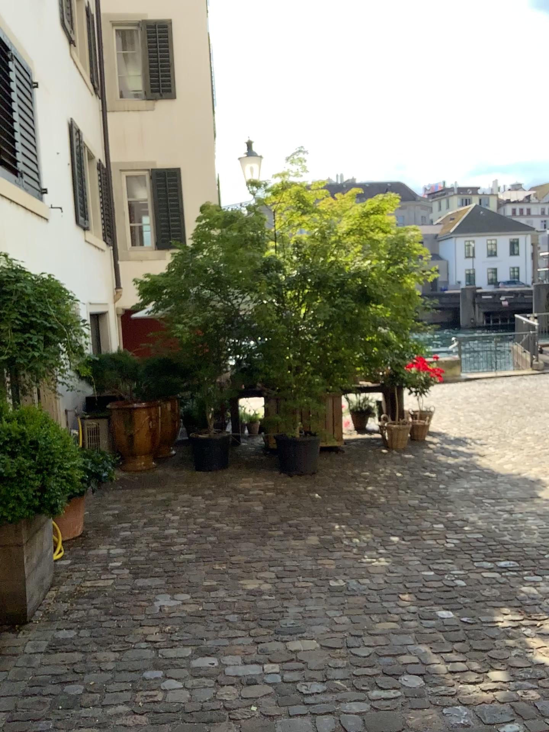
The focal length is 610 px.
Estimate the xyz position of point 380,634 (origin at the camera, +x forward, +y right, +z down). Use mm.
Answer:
(2963, 506, 1309)

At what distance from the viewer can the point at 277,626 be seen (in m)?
3.07

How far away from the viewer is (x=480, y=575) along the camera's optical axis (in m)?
3.65

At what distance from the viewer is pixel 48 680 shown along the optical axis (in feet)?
8.60

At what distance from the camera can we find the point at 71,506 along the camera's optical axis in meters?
4.42

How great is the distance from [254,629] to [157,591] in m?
0.73

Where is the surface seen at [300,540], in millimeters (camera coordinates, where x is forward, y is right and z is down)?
(4348, 174, 1251)

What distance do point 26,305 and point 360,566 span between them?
2.82 metres

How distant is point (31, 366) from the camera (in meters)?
4.05

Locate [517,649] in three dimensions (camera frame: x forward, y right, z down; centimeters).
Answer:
(282, 111, 131)

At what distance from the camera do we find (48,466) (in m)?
3.26

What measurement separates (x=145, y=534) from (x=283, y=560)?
115cm

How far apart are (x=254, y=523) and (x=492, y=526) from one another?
176 centimetres

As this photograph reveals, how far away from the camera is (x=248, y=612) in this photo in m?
3.24

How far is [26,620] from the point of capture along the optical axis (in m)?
3.17

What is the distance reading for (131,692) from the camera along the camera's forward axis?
2.53 m
